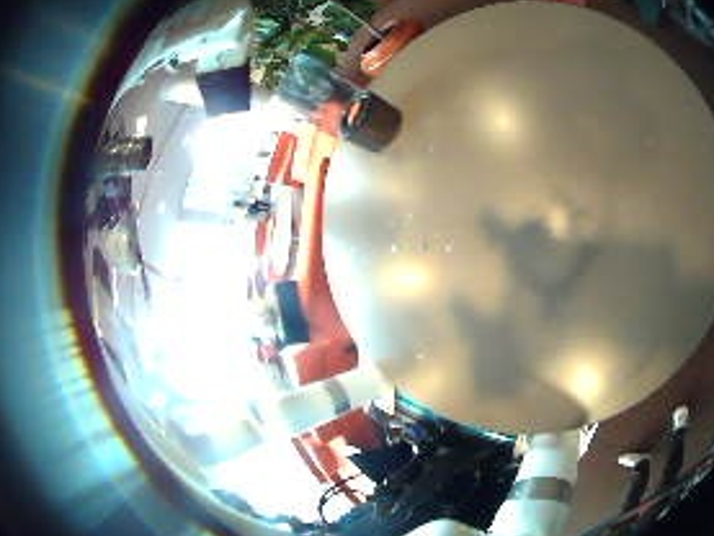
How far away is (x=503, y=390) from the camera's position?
0.615 feet

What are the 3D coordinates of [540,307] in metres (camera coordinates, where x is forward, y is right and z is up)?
(0.151, 0.197, -0.055)

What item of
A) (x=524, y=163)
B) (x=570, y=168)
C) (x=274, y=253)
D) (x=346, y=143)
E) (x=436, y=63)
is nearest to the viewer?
(x=570, y=168)

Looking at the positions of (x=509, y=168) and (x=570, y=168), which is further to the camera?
(x=509, y=168)

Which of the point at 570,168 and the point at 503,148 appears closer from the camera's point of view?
the point at 570,168

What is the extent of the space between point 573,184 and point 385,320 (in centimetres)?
37.7

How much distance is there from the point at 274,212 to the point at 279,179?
57.54 inches

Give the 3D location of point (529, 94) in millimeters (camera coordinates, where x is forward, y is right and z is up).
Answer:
(118, 207, 236)

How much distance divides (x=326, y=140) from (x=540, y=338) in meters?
1.904

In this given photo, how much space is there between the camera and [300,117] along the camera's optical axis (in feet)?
1.035

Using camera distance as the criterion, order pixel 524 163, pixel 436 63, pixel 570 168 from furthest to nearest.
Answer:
pixel 436 63
pixel 524 163
pixel 570 168

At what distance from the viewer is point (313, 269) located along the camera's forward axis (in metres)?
1.054

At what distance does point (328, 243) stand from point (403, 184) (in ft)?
1.021

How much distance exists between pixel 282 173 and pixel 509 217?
317.9 cm

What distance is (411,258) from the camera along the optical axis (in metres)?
0.316

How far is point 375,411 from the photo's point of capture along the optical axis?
53.7 cm

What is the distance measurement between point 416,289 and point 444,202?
0.150 m

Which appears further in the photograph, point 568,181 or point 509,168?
point 509,168

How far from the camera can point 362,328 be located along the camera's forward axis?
0.449m

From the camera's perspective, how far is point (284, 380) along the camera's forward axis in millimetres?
4354

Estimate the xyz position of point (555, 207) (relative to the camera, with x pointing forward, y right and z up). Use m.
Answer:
(0.126, 0.208, 0.062)

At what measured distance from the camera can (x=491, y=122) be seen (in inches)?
6.92

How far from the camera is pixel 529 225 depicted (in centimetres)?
15.4
